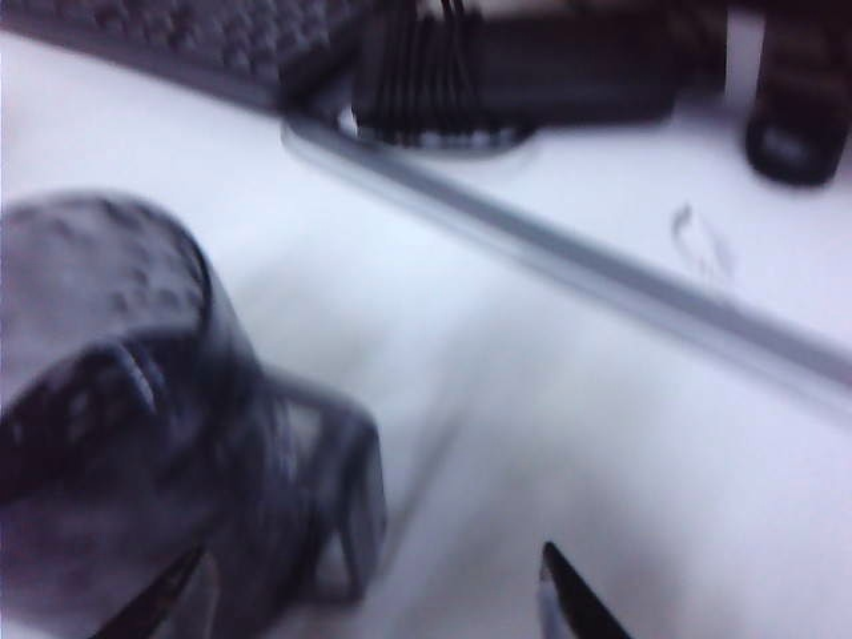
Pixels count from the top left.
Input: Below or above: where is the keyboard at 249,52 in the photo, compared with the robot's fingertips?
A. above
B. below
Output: A. above
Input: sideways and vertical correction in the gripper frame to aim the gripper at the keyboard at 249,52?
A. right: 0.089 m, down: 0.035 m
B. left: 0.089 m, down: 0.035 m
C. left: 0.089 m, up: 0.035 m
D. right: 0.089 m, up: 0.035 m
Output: C. left: 0.089 m, up: 0.035 m
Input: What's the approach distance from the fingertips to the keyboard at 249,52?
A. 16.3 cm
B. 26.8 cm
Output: B. 26.8 cm
